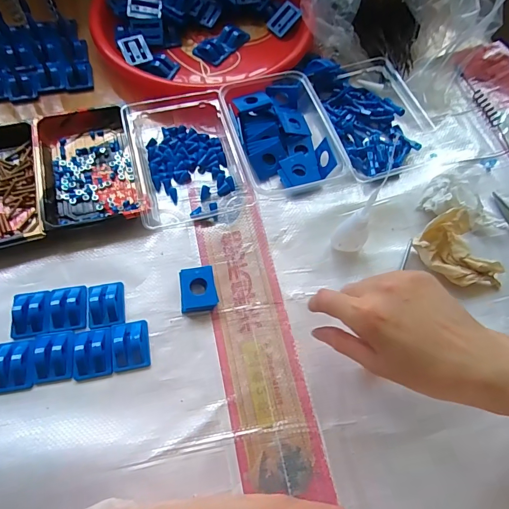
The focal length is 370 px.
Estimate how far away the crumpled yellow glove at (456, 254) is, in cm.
37.5
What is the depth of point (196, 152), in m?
0.420
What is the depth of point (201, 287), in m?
0.368
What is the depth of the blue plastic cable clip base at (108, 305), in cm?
36.8
